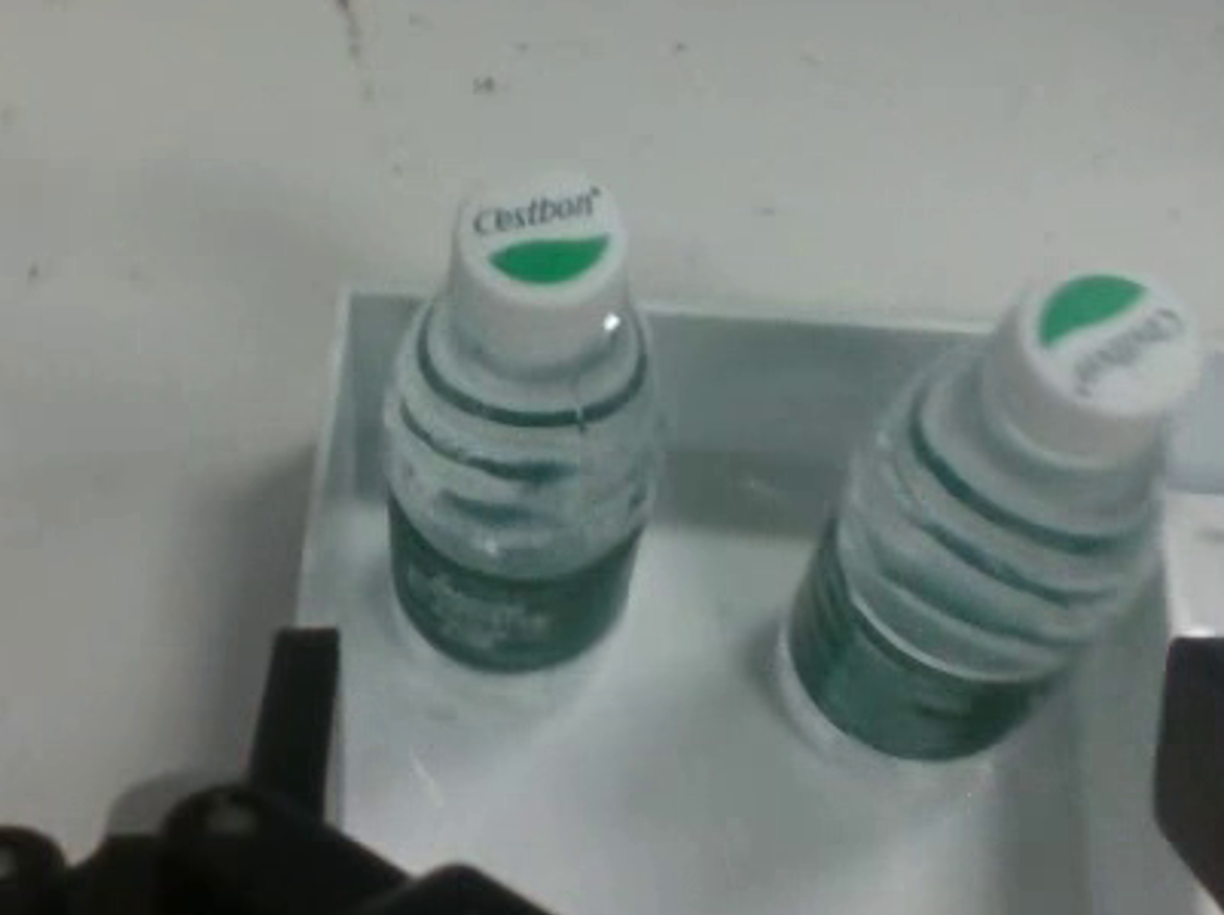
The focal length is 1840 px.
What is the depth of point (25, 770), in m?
0.478
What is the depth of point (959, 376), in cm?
35.1
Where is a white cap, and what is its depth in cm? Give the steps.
Location: (1094, 355)
Opposite edges: (1037, 443), (1148, 282)
Span in pixels = sqrt((1148 - 1037)^2 + (443 - 282)^2) = 196 px
Real span: about 3.4 cm
Distance = focal length * real span / span in pixels = 1840 * 3.4 / 196 = 31.9 cm
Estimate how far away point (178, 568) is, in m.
0.505
